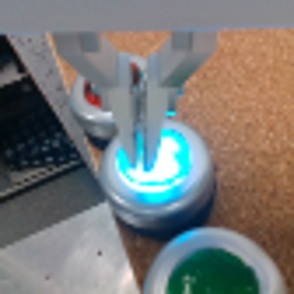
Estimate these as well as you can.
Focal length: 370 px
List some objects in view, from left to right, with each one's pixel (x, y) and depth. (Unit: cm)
glowing blue button: [166, 176]; 19.9 cm
green button: [215, 271]; 16.4 cm

